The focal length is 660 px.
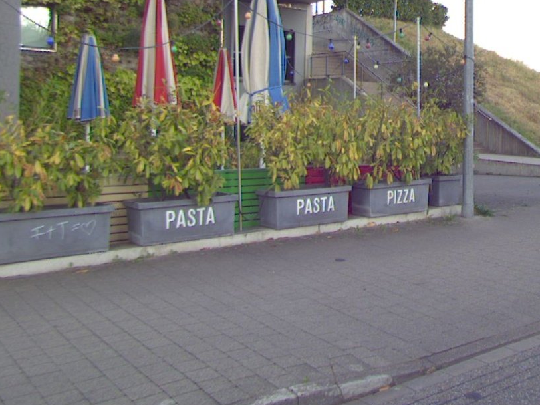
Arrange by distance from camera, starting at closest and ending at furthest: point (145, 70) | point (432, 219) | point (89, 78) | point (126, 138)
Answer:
point (126, 138) < point (432, 219) < point (145, 70) < point (89, 78)

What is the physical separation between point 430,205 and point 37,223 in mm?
4692

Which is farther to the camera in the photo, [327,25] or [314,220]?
[327,25]

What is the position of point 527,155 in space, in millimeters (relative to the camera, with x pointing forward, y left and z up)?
(18122, -7369, 1212)

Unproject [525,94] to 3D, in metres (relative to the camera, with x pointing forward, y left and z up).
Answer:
(24.65, -10.04, 4.04)

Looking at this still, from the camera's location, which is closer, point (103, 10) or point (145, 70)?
point (145, 70)

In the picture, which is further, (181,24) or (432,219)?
(181,24)

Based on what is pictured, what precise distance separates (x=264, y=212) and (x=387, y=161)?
171cm

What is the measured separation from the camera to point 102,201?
7.22m

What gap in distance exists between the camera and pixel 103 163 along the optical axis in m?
6.51

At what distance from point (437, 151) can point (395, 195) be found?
61.6 inches

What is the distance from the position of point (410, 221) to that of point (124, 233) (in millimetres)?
3343

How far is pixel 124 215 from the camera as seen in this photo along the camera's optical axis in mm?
7168

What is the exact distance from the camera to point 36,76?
63.7 feet

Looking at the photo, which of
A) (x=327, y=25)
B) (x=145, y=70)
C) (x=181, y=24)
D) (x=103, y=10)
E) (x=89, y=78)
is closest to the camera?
(x=145, y=70)

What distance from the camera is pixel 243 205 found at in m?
7.48

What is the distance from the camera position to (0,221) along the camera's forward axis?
6.15 meters

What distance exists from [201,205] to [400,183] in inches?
102

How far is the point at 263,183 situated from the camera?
7915 mm

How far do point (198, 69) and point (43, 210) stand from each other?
15798 mm

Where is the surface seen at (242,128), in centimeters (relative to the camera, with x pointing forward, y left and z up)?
(745, 29, 79)

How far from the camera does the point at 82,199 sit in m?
6.53

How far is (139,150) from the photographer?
6.74 metres
